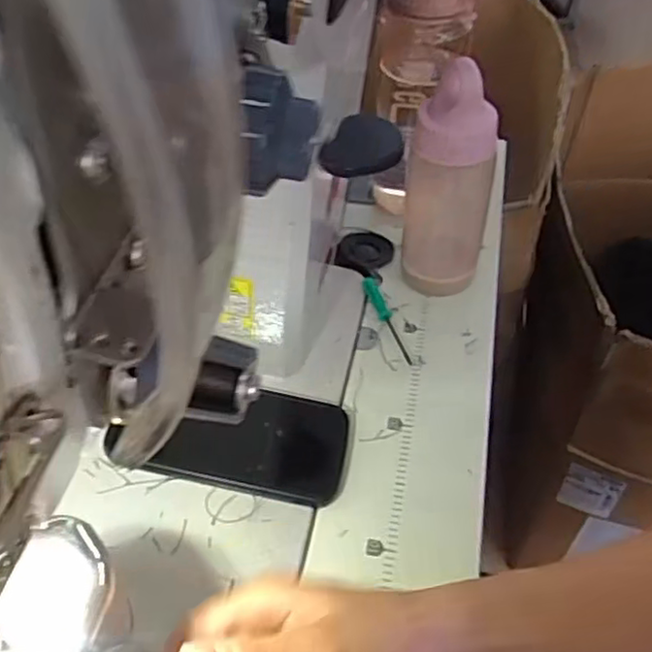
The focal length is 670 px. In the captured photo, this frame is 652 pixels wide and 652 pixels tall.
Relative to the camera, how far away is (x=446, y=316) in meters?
0.58

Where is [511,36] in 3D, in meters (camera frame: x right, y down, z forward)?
(0.331, -0.516, 1.185)

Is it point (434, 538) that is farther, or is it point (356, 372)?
point (356, 372)

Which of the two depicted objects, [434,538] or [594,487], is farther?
[594,487]

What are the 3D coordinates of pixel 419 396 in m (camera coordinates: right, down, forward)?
(0.073, 0.055, 0.521)

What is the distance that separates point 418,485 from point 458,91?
0.28m

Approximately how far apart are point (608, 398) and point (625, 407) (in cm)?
2.1

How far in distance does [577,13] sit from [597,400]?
224.3 centimetres

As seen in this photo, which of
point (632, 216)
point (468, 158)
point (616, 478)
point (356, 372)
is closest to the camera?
point (468, 158)

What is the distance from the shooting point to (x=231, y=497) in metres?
0.46

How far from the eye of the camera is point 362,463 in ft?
1.59

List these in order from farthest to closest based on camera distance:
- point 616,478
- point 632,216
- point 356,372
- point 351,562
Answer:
point 632,216
point 616,478
point 356,372
point 351,562

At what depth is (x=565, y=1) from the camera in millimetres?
2476

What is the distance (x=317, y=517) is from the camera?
456mm

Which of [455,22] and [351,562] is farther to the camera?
[455,22]

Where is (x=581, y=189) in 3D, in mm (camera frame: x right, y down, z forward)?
(496, -264, 1290)

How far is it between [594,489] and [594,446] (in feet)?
0.29

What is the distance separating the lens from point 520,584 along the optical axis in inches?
13.68

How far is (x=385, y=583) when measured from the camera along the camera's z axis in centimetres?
42.4

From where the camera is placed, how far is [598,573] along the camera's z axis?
0.36 metres

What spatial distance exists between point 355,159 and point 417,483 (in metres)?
0.23

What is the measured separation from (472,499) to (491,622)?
0.456 ft

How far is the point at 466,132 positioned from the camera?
48.0 centimetres
